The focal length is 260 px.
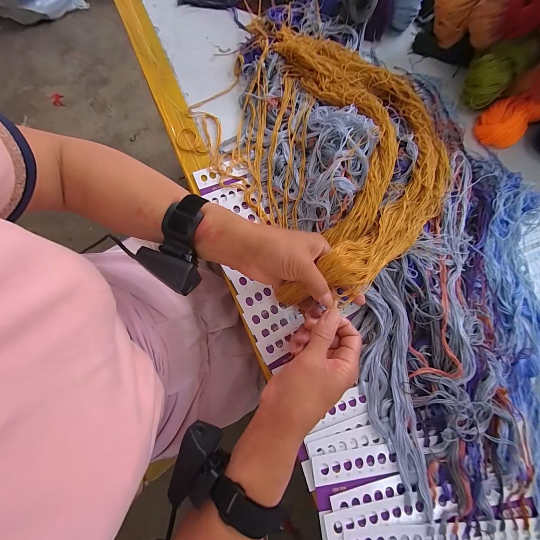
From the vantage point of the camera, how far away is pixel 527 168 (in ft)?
1.423

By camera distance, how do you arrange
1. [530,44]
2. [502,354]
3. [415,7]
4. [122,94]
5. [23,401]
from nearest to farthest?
[23,401], [502,354], [530,44], [415,7], [122,94]

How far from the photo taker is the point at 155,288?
359 mm

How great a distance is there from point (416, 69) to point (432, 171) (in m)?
0.252

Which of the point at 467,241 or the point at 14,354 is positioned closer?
the point at 14,354

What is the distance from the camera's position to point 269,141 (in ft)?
1.306

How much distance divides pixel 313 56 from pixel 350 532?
0.627m

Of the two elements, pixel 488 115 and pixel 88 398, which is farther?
pixel 488 115

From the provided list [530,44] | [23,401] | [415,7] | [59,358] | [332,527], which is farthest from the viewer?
[415,7]

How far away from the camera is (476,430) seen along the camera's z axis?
29.4 cm

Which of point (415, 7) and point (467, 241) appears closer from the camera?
point (467, 241)

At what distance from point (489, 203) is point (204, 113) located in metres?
0.446

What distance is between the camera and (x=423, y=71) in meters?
0.455

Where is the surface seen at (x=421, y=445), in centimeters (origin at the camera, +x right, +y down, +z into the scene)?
(17.5, 20.2, 29.8)

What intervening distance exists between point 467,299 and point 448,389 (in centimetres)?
12.3

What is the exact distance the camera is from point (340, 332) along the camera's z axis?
11.36 inches

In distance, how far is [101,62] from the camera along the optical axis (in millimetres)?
1321

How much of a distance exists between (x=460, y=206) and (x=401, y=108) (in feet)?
0.582

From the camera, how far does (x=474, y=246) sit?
0.346m

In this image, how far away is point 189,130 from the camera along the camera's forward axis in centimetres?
41.5

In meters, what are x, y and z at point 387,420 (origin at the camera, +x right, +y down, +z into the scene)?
(0.137, 0.175, 0.301)

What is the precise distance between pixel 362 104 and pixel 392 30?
9.48 inches

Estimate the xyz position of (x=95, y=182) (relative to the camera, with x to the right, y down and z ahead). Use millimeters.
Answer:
(-175, -88, 261)
